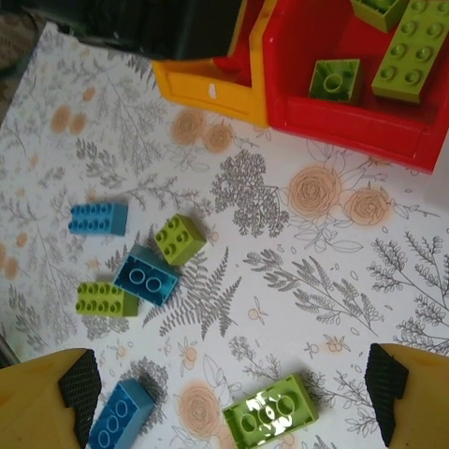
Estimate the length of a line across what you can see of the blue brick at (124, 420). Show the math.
Actual span ≈ 3.7 cm
Endpoints: (103, 408), (140, 430)
Apparent span = √((140 − 103)² + (430 − 408)²) = 43 px
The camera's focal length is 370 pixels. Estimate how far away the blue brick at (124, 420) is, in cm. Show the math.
Distance = focal length × actual span ÷ apparent span = 370 × 3.7 ÷ 43 = 31.8 cm
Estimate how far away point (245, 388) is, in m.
0.274
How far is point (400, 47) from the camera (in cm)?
23.8
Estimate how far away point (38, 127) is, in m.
0.494
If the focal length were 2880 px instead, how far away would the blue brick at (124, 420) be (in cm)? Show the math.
Distance = focal length × actual span ÷ apparent span = 2880 × 3.7 ÷ 43 = 247.8 cm
